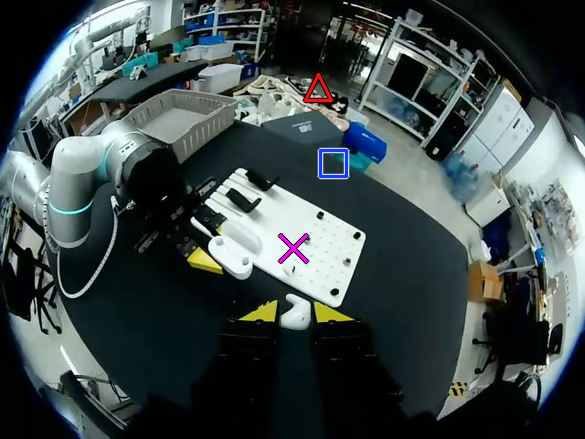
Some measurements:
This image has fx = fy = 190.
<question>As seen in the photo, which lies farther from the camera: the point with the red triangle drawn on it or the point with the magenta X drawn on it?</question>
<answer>The point with the red triangle drawn on it, I'd say.</answer>
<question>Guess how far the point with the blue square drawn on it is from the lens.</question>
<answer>Its depth is about 0.47 metres.</answer>
